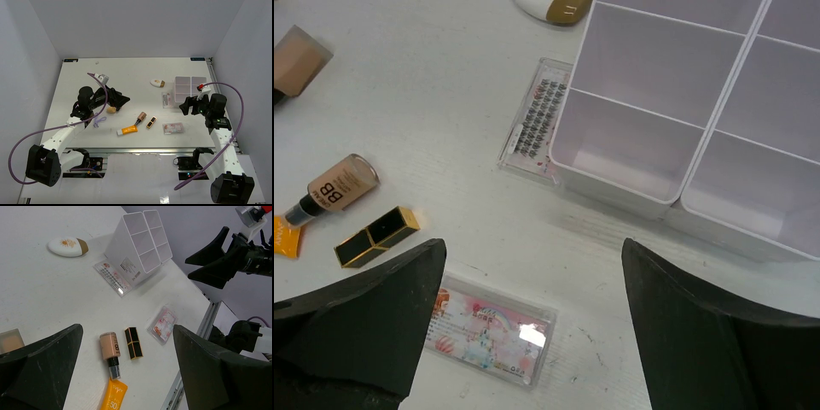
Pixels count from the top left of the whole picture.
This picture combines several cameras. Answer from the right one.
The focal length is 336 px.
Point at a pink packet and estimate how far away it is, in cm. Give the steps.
Position in the image: (492, 329)
Edges: (477, 368), (502, 294)
Span in the image = √((502 − 477)² + (368 − 294)²) = 78 px
Physical span ≈ 6.6 cm
Depth = focal length × physical span ÷ span in the image = 336 × 6.6 ÷ 78 = 28.4 cm
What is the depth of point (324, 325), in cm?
7.0
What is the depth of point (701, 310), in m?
0.076
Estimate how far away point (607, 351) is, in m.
0.273
